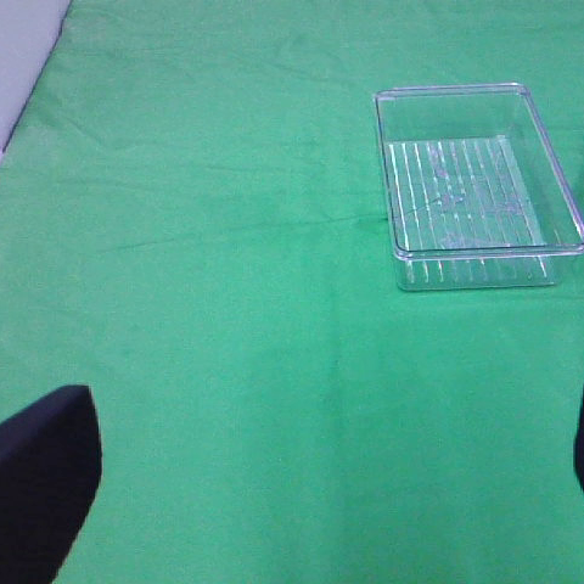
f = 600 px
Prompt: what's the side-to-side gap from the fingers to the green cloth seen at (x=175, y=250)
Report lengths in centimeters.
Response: Left 12.2 cm.

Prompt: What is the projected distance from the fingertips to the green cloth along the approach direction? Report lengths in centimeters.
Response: About 34.8 cm.

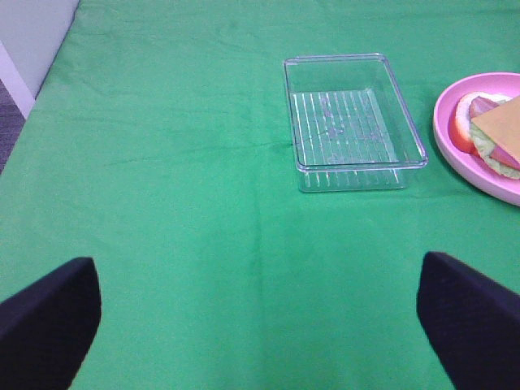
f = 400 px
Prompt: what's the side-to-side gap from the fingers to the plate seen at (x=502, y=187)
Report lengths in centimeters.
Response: Right 25.3 cm.

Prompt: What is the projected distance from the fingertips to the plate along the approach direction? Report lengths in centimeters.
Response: About 27.8 cm.

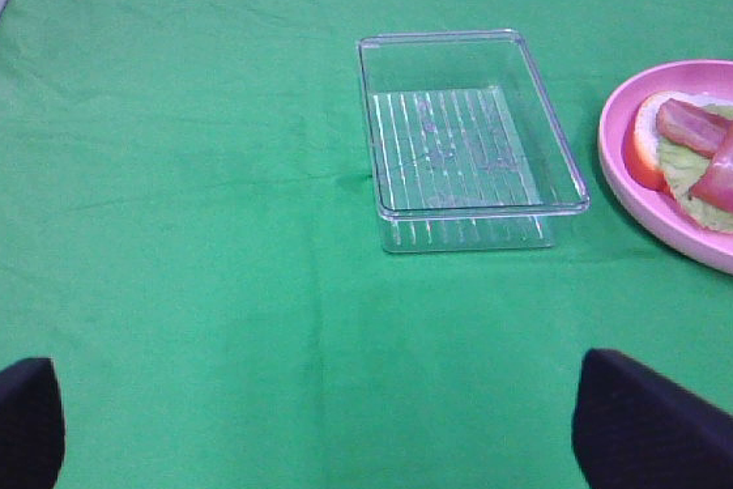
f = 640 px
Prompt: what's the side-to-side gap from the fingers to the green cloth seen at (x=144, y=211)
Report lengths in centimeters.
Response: Left 12.2 cm.

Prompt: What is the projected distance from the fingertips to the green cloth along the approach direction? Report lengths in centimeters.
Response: About 34.6 cm.

